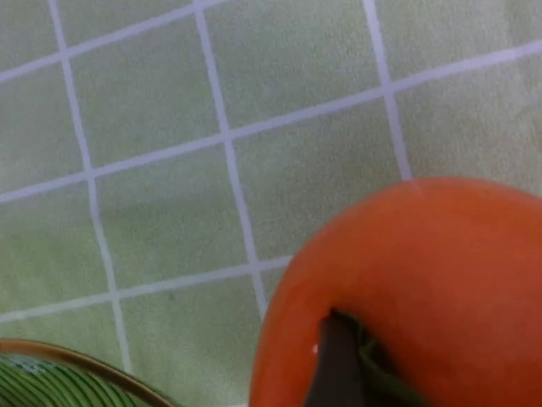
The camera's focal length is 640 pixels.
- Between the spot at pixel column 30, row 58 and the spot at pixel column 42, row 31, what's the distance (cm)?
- ~1.0 centimetres
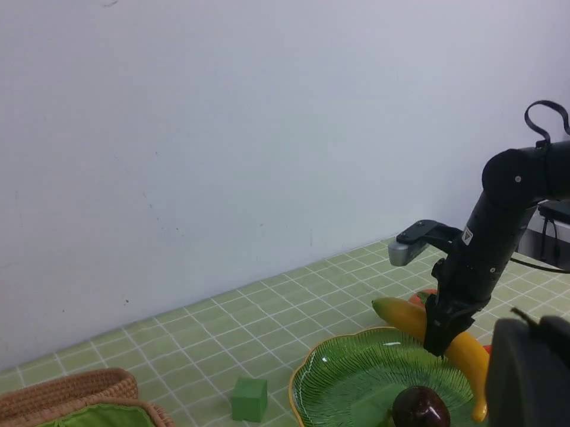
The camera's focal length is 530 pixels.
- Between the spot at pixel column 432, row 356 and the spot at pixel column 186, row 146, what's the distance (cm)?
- ~41.8 centimetres
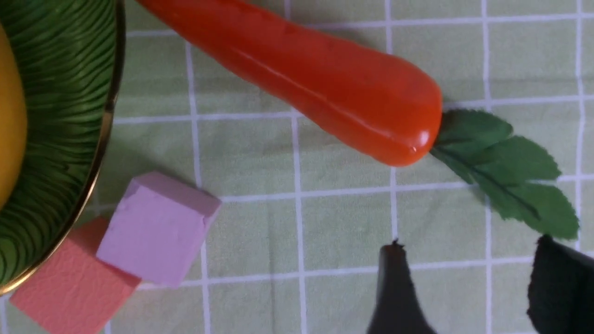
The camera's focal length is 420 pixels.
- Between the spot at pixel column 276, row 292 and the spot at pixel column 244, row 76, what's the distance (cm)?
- ~10.9 centimetres
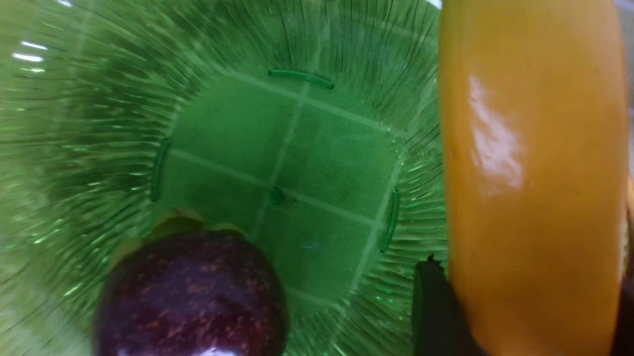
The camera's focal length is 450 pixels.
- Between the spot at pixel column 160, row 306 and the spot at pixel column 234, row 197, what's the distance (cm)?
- ~7.9 centimetres
